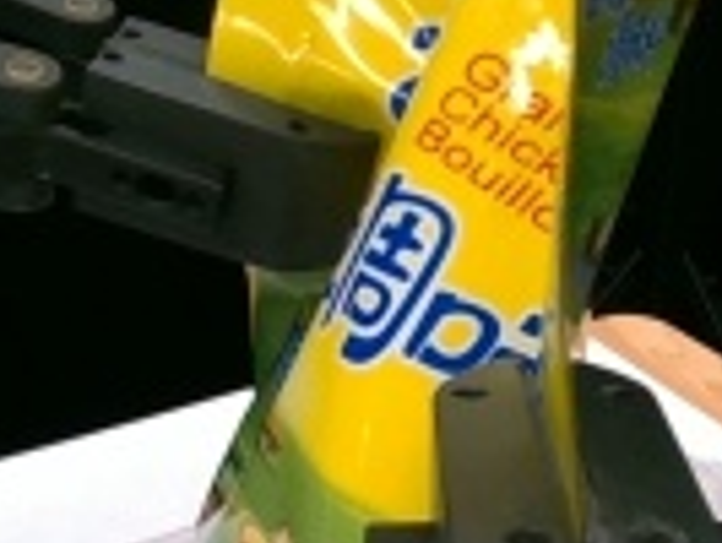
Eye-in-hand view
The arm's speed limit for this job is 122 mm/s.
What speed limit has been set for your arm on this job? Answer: 122 mm/s
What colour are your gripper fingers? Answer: Dark grey or black
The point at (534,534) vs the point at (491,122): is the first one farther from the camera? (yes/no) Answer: no
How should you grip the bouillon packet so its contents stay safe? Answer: Gently, without squeezing or puncturing it
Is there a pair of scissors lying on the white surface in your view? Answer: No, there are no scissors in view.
